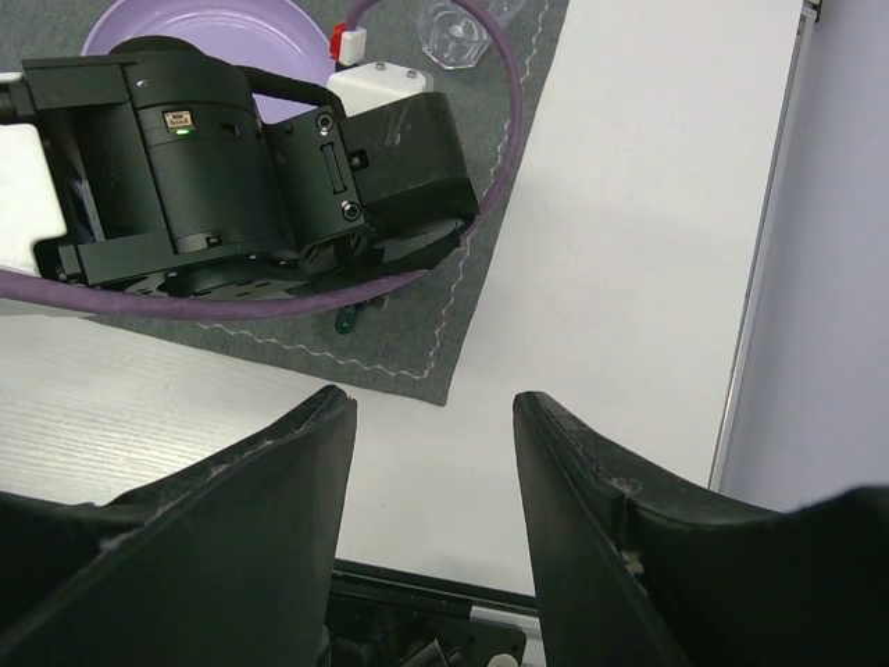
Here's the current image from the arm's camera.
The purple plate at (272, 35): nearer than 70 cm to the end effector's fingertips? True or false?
true
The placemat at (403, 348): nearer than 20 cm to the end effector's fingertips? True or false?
false
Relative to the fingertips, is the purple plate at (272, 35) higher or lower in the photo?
higher
